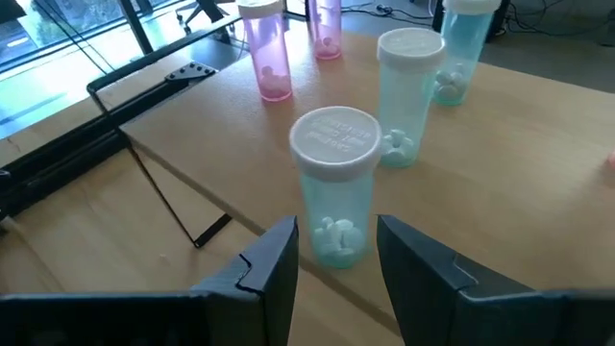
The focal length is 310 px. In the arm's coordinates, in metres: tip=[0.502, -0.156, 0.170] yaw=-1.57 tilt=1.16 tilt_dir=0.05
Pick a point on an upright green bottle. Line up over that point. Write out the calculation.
Upright green bottle: at (335, 183)
Going straight down, the gripper lands at: (344, 226)
Offset right in the image ≈ -0.001 m
Offset up in the image ≈ -0.001 m
Image right, in the arm's axes = (cos(yaw), sin(yaw)) = (cos(-1.57), sin(-1.57)) = (0.001, -1.000)
Image up, in the arm's axes = (-sin(yaw), cos(yaw)) = (1.000, 0.001)
Move = offset right × image right + offset up × image up = -0.001 × (0.001, -1.000) + (-0.001) × (1.000, 0.001) = (-0.001, 0.001) m
Target = tip + move = (0.502, -0.156) + (-0.001, 0.001) = (0.501, -0.155) m
Length of the move = √((-0.001)² + 0.001²) = 0.001 m
Already lined up (within 0.02 m)? 0.001 < 0.02, so yes
